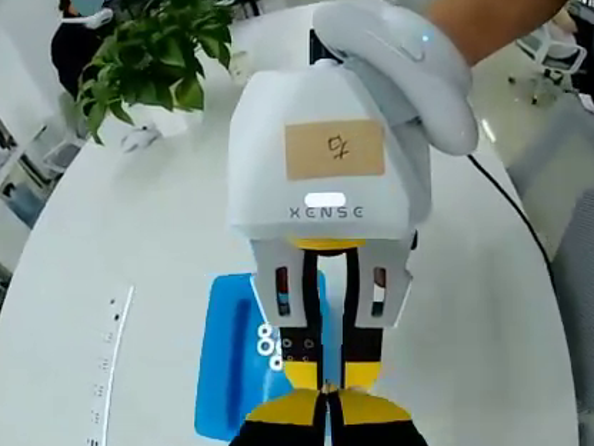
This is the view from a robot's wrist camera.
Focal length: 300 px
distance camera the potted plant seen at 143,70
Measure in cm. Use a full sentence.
From the lens, the potted plant seen at 143,70 is about 41.4 centimetres away.

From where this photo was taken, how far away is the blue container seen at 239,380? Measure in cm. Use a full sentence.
The distance between the lens and the blue container seen at 239,380 is 29.4 centimetres.

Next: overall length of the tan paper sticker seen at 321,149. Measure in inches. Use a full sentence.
In real life, the tan paper sticker seen at 321,149 is about 1.0 inches long.

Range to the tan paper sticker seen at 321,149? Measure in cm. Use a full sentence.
The distance between the lens and the tan paper sticker seen at 321,149 is 7.3 centimetres.

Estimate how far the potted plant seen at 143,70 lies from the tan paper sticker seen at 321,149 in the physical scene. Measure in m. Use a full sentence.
Going straight from the tan paper sticker seen at 321,149 to the potted plant seen at 143,70 covers 0.581 metres.

